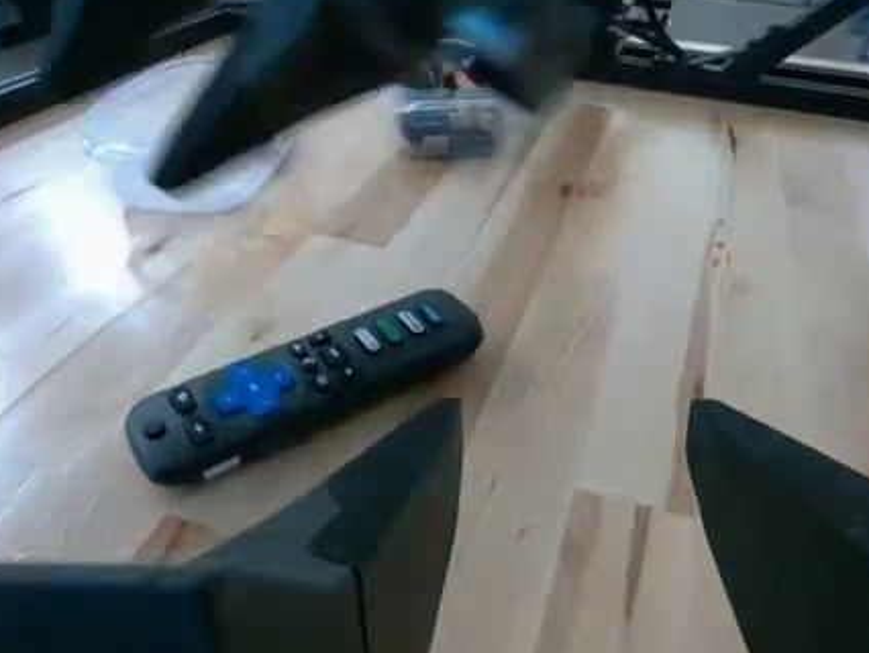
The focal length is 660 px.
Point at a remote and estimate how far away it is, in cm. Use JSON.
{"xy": [307, 378], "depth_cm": 25.3}
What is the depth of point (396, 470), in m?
0.078
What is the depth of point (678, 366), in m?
0.295
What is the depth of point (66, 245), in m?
0.347
